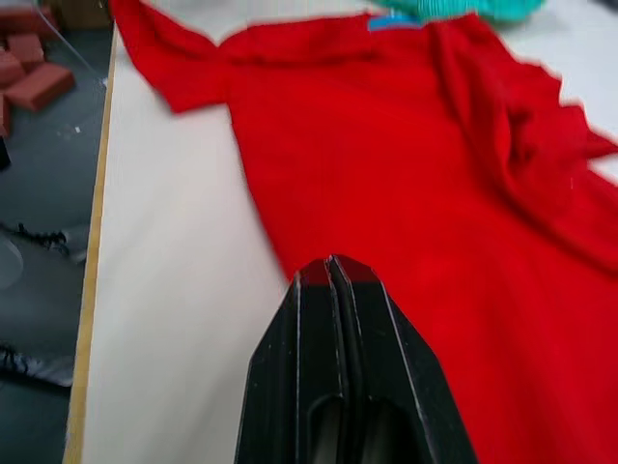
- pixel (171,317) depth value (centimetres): 16
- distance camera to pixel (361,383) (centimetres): 6
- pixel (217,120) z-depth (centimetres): 24
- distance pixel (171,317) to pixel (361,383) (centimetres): 12
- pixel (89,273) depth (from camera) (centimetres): 17
